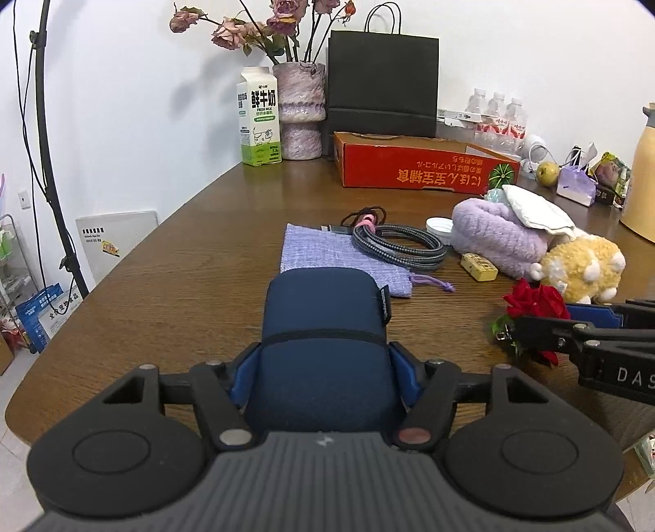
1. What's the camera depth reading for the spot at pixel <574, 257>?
19 cm
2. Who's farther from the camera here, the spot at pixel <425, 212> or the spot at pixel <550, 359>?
the spot at pixel <425, 212>
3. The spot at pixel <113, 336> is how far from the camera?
18 cm
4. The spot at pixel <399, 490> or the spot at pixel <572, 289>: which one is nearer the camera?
the spot at pixel <399, 490>
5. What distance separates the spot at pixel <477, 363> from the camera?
17 cm
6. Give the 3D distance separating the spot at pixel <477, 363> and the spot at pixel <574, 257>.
13 cm
